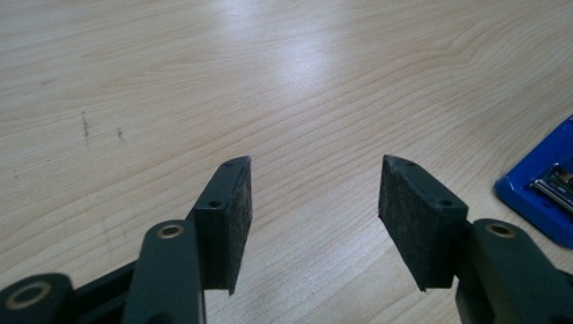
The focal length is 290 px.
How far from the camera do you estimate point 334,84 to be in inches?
9.44

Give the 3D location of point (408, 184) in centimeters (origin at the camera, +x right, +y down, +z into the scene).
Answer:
(3.4, 0.6, 8.1)

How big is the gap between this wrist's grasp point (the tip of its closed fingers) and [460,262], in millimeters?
57

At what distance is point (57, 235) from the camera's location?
0.16 meters

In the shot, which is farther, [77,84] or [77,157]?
[77,84]

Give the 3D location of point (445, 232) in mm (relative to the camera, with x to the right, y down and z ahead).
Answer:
(38, 17, 69)

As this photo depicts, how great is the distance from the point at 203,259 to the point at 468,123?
211 mm

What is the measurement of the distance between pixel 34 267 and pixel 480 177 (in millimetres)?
256

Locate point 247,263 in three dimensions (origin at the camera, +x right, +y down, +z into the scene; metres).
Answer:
(-0.020, 0.052, 0.149)

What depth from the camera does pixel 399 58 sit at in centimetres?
26.3

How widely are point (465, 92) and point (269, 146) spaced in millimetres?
165

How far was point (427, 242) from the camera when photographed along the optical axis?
0.07m

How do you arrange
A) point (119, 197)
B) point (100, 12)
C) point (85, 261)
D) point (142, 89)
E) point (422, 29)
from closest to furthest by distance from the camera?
point (85, 261) → point (119, 197) → point (142, 89) → point (422, 29) → point (100, 12)

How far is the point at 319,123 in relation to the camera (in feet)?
0.69

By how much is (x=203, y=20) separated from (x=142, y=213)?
8.91 inches

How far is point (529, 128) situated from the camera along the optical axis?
0.683 feet

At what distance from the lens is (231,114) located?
0.22 m

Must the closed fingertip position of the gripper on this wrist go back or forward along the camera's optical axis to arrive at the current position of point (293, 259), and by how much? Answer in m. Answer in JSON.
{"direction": "forward", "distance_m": 0.037}

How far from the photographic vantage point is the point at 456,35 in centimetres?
28.8

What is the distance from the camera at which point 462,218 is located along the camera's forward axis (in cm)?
6.8

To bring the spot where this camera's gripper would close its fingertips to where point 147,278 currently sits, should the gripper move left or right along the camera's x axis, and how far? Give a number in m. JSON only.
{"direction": "left", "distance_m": 0.036}

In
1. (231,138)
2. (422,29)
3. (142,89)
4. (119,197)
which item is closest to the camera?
(119,197)

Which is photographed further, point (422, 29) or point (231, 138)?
point (422, 29)

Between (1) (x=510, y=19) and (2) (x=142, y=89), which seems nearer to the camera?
(2) (x=142, y=89)

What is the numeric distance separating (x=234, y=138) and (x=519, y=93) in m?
0.23

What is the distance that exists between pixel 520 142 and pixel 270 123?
0.570ft

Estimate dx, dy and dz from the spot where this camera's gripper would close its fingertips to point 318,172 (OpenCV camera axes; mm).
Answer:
(10, -1, 72)
